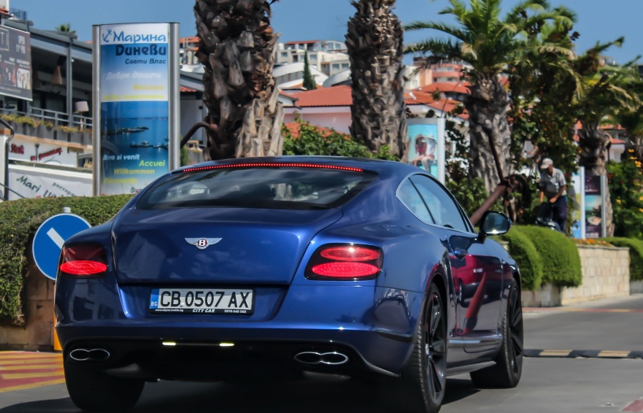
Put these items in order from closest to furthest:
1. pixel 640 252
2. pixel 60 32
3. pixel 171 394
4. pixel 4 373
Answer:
pixel 171 394, pixel 4 373, pixel 640 252, pixel 60 32

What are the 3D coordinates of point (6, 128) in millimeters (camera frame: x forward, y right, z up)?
(49162, -11435, 2819)

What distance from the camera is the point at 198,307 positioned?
6.74 m

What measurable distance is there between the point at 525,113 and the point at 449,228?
111ft

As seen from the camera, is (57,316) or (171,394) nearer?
(57,316)

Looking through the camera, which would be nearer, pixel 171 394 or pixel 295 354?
pixel 295 354

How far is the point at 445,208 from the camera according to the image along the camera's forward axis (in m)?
8.64

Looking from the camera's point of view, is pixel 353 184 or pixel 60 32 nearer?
pixel 353 184

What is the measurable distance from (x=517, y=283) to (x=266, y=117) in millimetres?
8263

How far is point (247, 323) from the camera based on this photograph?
6.66 m

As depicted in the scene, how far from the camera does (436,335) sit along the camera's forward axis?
24.6ft

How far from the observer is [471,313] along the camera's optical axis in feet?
27.0

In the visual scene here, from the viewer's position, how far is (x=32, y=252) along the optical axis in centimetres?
1178

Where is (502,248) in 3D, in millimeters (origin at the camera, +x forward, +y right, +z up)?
(9546, 1273, -295)

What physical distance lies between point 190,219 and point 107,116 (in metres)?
11.5

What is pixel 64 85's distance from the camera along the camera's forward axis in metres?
63.5

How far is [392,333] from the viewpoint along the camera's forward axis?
6782mm

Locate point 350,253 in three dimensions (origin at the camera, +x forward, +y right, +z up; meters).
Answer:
(6.74, 0.14, -0.23)

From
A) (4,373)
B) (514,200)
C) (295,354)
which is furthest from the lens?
(514,200)

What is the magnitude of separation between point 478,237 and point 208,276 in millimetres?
2569

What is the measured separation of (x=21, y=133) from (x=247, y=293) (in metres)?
46.9

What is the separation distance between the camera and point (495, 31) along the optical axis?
113ft

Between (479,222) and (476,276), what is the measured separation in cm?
46
